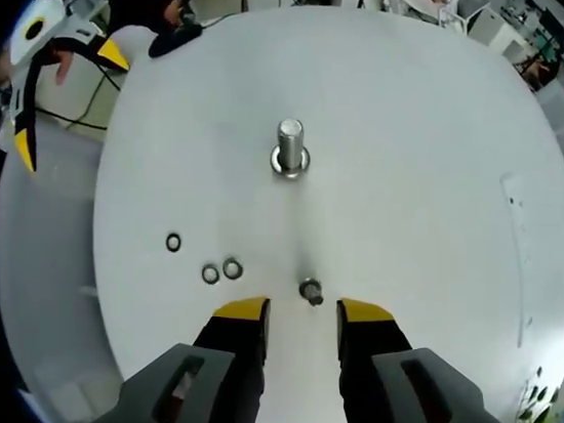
Operator: From the camera's point of view, is the surface at x=223, y=107 more than 50 cm away? Answer in JSON.
Robot: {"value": false}
Operator: What's nearer the camera in this picture, the surface at x=137, y=253 or the surface at x=264, y=107? Answer in JSON.
Robot: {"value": "surface at x=137, y=253"}
Operator: please estimate depth for the surface at x=350, y=252
Give it in centimeters. Round it. Answer in JSON.
Robot: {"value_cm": 19}
Operator: the depth at the surface at x=319, y=269, in centimeters? Round it. Answer in JSON.
Robot: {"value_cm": 18}
Operator: how far is it the surface at x=137, y=253 to the surface at x=350, y=252
Give it in centimeters. Round it. Answer in JSON.
Robot: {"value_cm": 22}
Operator: Estimate the camera's range to the surface at x=199, y=204. Give it in centimeters. Round it. Answer in JSON.
Robot: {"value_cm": 20}
Operator: Please compute the straight-line distance between the surface at x=264, y=107 and the surface at x=223, y=107. Give it in centimeters. Round it. Answer in JSON.
Robot: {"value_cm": 5}
